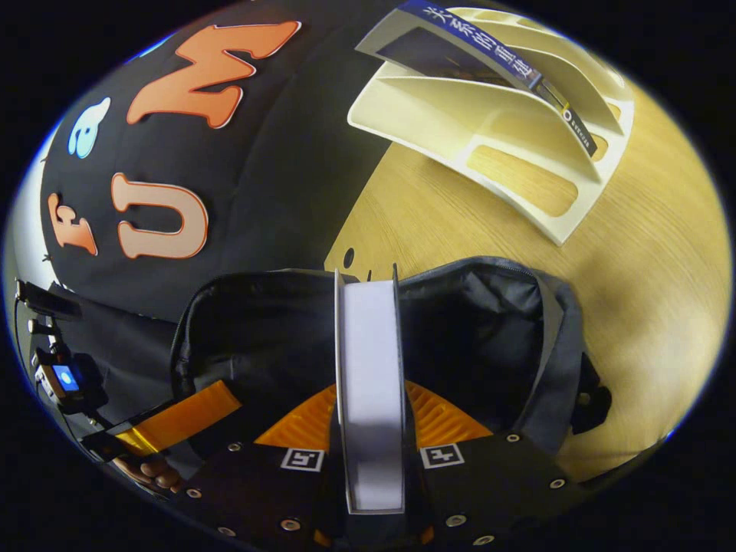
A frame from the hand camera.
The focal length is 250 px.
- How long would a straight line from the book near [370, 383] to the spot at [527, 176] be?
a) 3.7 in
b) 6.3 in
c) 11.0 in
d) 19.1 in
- c
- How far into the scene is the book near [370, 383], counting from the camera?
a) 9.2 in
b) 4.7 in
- b
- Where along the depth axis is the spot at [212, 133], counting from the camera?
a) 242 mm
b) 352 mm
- b
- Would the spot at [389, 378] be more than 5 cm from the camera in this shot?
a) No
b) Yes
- b
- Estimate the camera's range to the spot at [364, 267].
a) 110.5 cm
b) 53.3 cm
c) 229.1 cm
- b
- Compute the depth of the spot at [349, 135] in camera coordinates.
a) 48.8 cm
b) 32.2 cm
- a
